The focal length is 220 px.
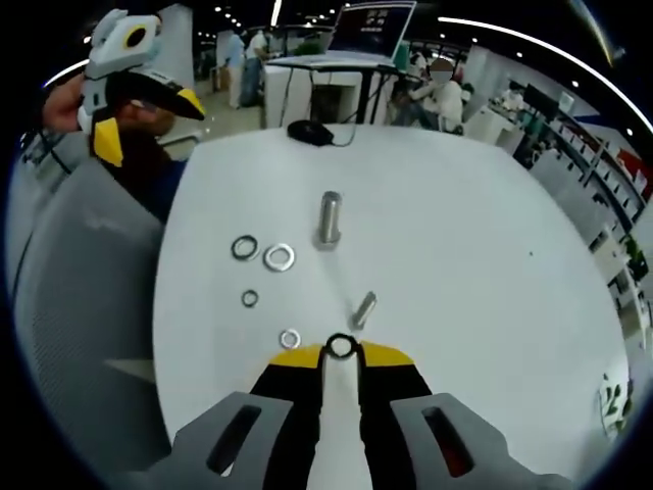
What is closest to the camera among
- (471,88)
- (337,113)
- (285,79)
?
(285,79)

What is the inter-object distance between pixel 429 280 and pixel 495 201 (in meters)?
0.320

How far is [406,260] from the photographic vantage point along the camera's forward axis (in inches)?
9.95

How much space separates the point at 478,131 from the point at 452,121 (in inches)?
37.00

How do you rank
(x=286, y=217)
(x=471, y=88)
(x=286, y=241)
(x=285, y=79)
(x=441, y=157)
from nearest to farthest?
(x=286, y=241) → (x=286, y=217) → (x=441, y=157) → (x=285, y=79) → (x=471, y=88)

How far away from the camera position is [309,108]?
1.756m

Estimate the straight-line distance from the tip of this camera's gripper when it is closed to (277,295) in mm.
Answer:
105

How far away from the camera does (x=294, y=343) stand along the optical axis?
18.2 centimetres

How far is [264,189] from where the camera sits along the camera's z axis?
1.007 ft

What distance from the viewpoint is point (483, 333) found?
199 mm

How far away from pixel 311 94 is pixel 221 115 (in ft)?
6.946

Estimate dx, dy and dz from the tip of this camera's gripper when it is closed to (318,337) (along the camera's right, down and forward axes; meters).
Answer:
(-0.018, 0.019, 0.063)

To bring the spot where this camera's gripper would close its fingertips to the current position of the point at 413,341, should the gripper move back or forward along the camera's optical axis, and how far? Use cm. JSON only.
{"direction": "forward", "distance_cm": 6.7}

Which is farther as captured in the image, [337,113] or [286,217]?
[337,113]

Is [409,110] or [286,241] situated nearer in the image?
[286,241]

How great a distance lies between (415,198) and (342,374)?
0.932 ft

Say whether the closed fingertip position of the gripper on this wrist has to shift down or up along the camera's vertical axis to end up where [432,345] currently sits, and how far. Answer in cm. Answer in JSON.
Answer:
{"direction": "down", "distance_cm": 3.7}

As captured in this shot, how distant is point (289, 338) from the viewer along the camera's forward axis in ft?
0.604

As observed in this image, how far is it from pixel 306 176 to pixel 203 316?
258mm

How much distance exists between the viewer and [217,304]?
0.194 m

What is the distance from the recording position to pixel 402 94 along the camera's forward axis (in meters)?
1.854

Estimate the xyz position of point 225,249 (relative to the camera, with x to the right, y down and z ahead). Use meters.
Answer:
(-0.129, 0.000, 0.235)

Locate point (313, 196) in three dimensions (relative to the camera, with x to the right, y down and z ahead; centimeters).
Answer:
(-3.0, -7.7, 30.5)

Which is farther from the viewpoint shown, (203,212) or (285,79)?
(285,79)

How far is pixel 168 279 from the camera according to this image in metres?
0.200

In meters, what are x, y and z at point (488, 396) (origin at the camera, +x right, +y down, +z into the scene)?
(0.170, 0.163, 0.150)

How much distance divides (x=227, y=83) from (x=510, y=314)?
5.932 metres
